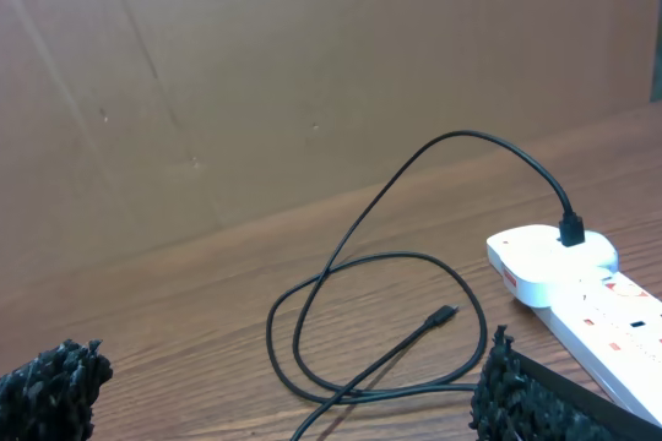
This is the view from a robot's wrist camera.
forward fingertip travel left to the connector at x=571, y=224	18 cm.
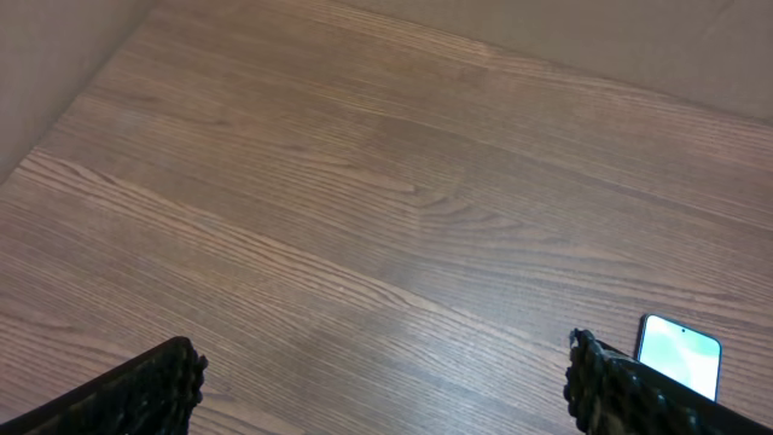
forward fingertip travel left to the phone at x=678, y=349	22 cm.
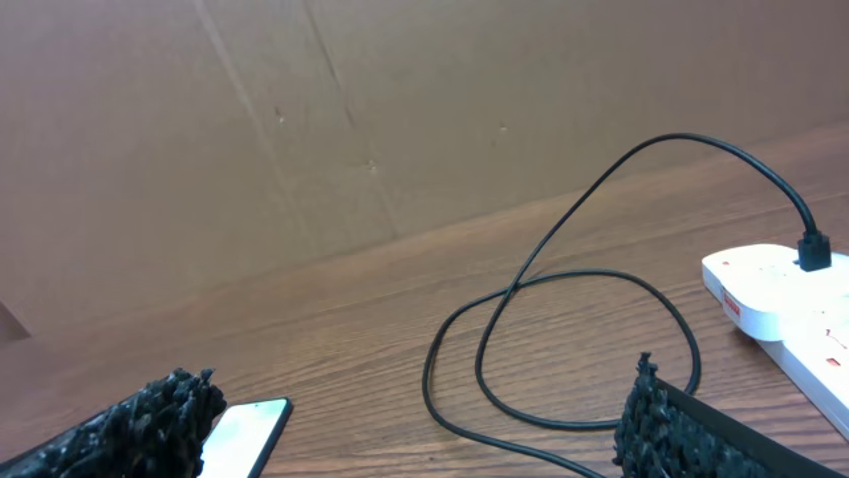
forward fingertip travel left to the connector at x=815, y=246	16 cm.
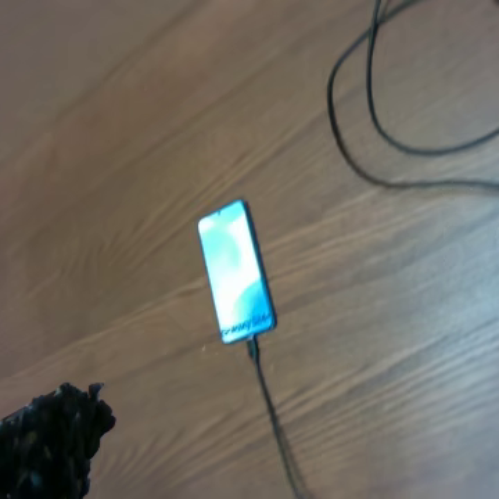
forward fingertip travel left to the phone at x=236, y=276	40 cm.
